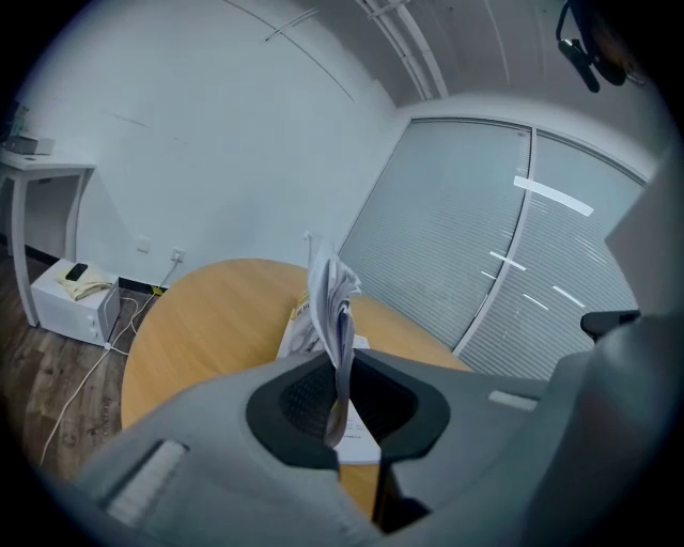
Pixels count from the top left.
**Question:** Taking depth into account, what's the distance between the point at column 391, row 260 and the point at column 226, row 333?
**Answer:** About 1037 millimetres.

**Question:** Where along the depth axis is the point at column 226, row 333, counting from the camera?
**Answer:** Somewhere near 183 millimetres.

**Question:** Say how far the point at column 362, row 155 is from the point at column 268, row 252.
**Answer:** Looks like 1258 millimetres.

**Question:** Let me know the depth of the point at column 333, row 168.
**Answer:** The camera is 1256 millimetres from the point at column 333, row 168.

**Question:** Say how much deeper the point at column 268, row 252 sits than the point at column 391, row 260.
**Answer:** Approximately 188 millimetres.

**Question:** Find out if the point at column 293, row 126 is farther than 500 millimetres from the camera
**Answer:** yes

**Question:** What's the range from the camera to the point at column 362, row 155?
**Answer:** 1342 millimetres from the camera.

